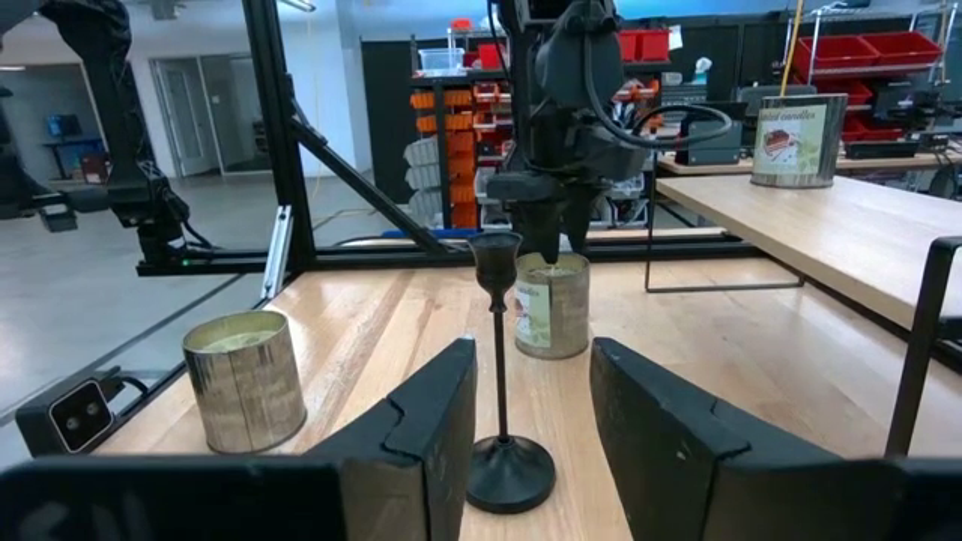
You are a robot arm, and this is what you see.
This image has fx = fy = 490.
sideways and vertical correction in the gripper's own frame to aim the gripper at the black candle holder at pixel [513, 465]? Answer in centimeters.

right 0.8, then down 17.7

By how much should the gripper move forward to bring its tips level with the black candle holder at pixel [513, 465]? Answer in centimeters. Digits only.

16.2

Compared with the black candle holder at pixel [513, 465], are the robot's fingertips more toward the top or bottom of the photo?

top

